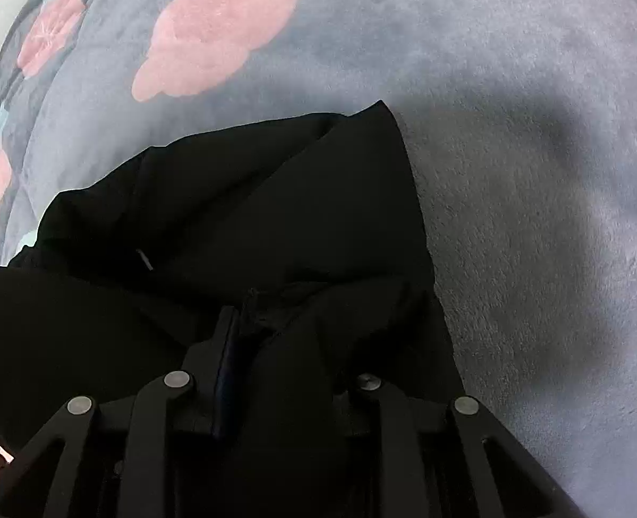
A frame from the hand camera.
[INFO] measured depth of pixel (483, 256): 130 millimeters
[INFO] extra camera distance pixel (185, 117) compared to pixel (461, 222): 58 millimeters
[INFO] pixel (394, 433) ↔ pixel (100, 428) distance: 72 millimeters
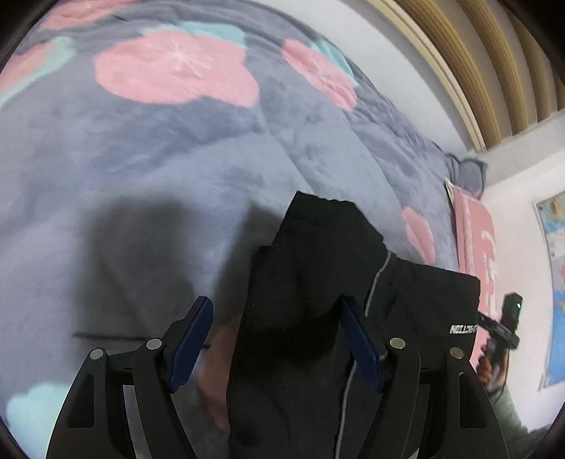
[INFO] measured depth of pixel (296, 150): 249 millimeters
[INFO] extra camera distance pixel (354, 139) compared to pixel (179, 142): 178 millimeters
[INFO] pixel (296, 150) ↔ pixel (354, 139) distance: 162 millimeters
